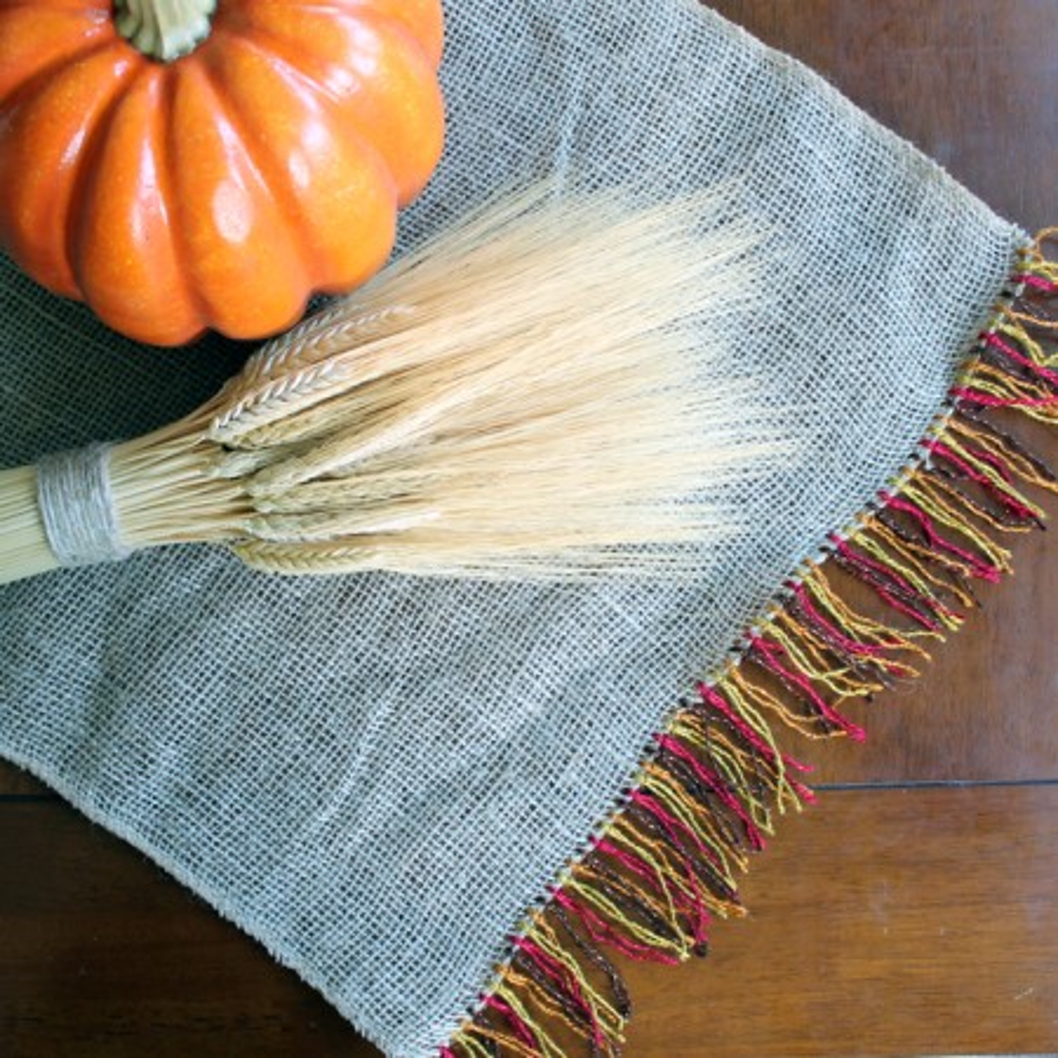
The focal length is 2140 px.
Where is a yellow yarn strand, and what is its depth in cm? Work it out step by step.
Pixel: (861, 619)
Endpoints: (802, 581), (929, 659)
Size in the image = √((929 − 802)² + (659 − 581)²) = 149 px
Actual size ≈ 5.3 cm
Depth = focal length × actual size ÷ size in the image = 2140 × 5.3 ÷ 149 = 76.1 cm
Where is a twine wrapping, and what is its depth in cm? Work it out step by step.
Pixel: (81, 506)
Endpoints: (69, 452), (92, 565)
Size in the image = √((92 − 69)² + (565 − 452)²) = 115 px
Actual size ≈ 3.7 cm
Depth = focal length × actual size ÷ size in the image = 2140 × 3.7 ÷ 115 = 68.9 cm
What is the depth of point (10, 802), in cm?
75.5
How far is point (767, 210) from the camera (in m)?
0.76
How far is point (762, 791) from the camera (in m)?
0.76
